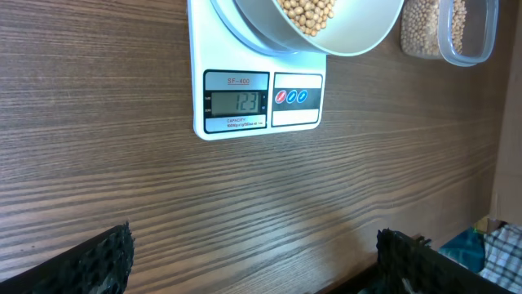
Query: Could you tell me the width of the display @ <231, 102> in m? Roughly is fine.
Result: 0.02 m
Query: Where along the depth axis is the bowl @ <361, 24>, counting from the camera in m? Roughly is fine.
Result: 0.23 m
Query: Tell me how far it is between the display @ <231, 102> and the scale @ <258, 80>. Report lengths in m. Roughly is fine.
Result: 0.03 m
